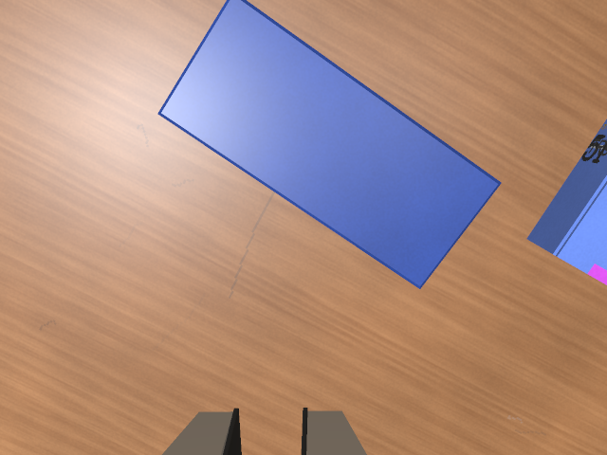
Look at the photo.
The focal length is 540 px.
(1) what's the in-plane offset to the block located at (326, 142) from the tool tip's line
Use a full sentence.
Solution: Aiming the tool tip at the block located at (326, 142) without moving forward requires 1 centimeter to the right and 4 centimeters up.
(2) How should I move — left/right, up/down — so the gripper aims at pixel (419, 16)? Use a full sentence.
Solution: In the plane at right angles to the fingers, the tool must move to align with pixel (419, 16) by 4 centimeters to the right and 8 centimeters up.
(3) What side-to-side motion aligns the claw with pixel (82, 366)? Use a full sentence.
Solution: Seen from the wrist camera, pixel (82, 366) is offset from the fingertips by 7 centimeters to the left.
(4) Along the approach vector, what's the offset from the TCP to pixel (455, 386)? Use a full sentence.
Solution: Pixel (455, 386) lies ahead of the gripper tips, along the gripper axis, by 9 centimeters.
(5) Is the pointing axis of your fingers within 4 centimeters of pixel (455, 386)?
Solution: No.
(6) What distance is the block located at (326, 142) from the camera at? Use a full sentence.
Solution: From where the picture was taken, the block located at (326, 142) is about 15 centimeters away.
